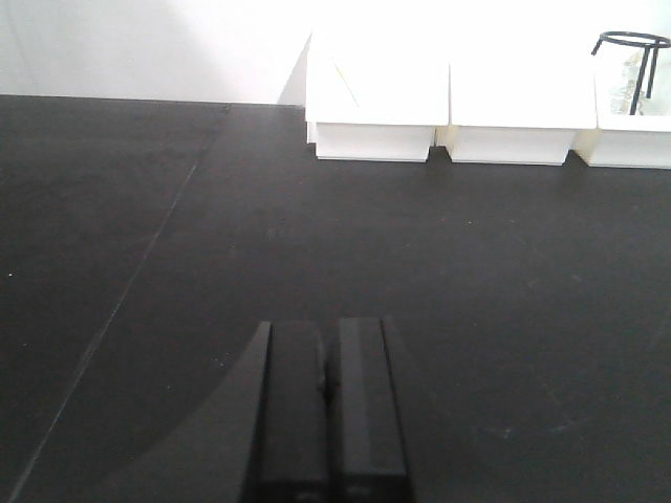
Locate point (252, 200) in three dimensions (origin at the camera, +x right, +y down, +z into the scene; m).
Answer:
(-0.072, -0.027, 0.506)

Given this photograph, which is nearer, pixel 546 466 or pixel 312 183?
pixel 546 466

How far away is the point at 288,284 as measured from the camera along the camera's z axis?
39.1 centimetres

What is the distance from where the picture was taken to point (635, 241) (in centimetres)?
46.7

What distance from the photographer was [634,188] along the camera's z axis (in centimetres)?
55.8

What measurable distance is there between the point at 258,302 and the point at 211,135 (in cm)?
34.6

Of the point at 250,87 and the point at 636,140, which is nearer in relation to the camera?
the point at 636,140

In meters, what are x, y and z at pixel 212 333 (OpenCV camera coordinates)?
(-0.075, 0.070, 0.343)

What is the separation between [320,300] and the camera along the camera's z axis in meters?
0.376

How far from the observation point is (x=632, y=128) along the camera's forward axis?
55.4 cm

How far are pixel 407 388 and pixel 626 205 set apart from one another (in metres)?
0.522

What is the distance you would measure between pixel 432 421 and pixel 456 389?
0.245m

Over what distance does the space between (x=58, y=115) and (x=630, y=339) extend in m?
0.700

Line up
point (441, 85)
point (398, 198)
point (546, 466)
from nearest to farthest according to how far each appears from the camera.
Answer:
point (546, 466) < point (398, 198) < point (441, 85)

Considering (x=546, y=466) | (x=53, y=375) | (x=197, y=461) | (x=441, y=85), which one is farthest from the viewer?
(x=441, y=85)

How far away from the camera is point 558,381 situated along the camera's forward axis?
31.8 centimetres

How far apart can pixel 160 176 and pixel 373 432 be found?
20.22 inches

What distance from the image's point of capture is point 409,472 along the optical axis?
0.069 meters

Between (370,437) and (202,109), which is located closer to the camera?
(370,437)

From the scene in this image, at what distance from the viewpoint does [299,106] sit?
30.60 inches

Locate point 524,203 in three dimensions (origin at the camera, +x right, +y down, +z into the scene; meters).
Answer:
(0.196, -0.025, 0.517)

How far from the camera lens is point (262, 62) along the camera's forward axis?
2.471ft

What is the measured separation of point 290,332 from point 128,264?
0.333 meters
